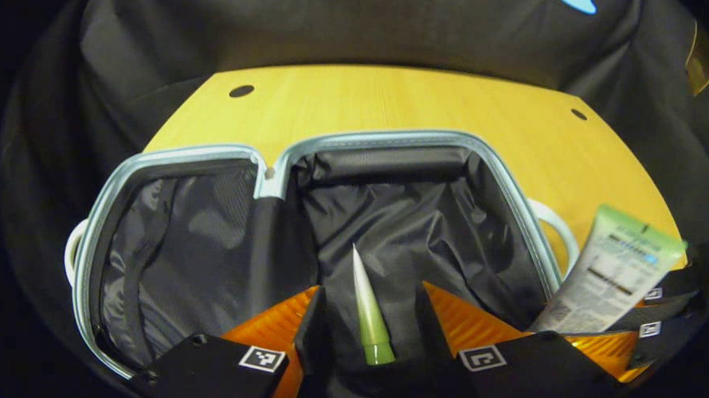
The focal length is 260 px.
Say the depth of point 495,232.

0.227 m

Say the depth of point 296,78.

0.480 m

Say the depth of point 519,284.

0.182 m

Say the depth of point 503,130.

0.385 m

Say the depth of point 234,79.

0.492 m

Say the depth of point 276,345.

0.080 m

